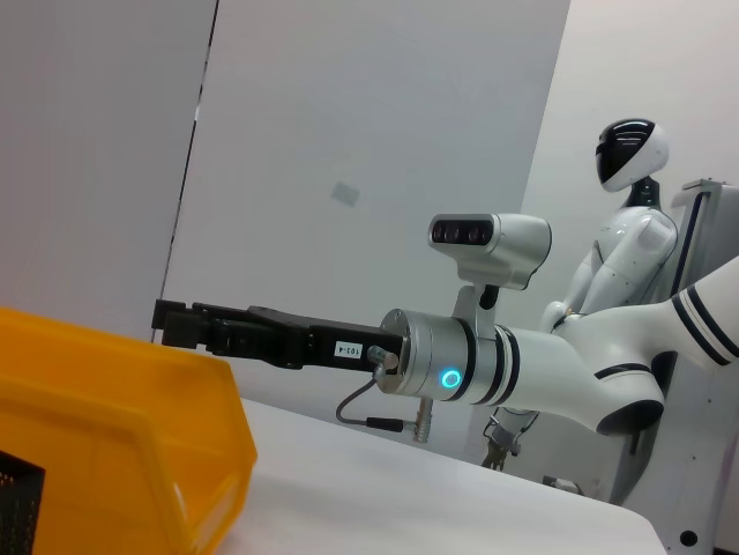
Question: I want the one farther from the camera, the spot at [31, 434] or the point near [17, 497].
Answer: spot at [31, 434]

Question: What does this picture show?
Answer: A white robot arm with a black gripper reaches over a white table toward an orange-yellow bin, with a humanoid robot standing in the background.

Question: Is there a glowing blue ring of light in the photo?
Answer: Yes, there is.

